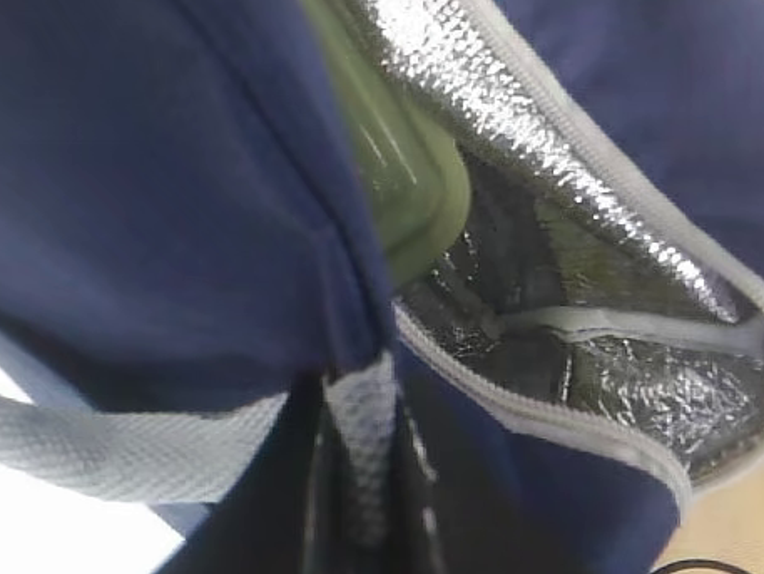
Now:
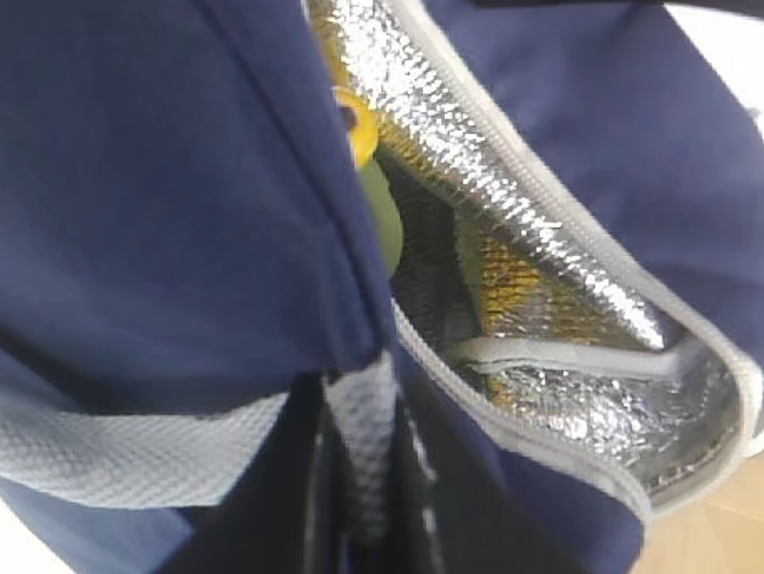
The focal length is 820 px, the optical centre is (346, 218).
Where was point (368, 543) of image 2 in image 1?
on the gripper
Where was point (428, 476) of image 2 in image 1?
on the gripper
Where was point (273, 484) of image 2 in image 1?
on the gripper
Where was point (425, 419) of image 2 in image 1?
on the gripper
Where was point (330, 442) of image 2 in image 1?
on the gripper
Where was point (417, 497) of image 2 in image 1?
on the gripper
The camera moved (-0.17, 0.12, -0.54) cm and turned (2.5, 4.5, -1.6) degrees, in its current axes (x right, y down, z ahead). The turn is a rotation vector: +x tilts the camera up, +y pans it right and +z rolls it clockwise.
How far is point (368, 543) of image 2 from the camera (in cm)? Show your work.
Same point in image 1: it moves with the camera, so can't triangulate
Depth by eye ≈ 9.8 cm
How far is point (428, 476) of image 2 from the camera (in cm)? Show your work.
Same point in image 1: it moves with the camera, so can't triangulate
Depth by eye ≈ 8.7 cm
